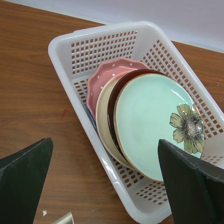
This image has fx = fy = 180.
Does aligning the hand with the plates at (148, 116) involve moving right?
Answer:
yes
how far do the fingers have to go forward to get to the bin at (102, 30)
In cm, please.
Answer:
28.7 cm
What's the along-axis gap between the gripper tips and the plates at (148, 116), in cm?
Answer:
13.5 cm
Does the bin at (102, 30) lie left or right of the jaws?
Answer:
left
